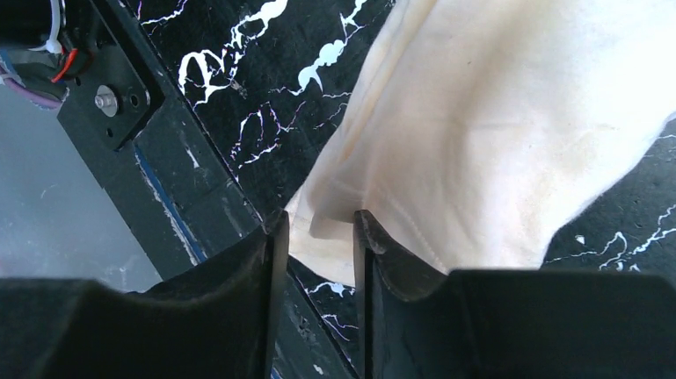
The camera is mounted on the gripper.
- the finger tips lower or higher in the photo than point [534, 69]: lower
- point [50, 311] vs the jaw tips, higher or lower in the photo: lower
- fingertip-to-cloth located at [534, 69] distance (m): 0.092
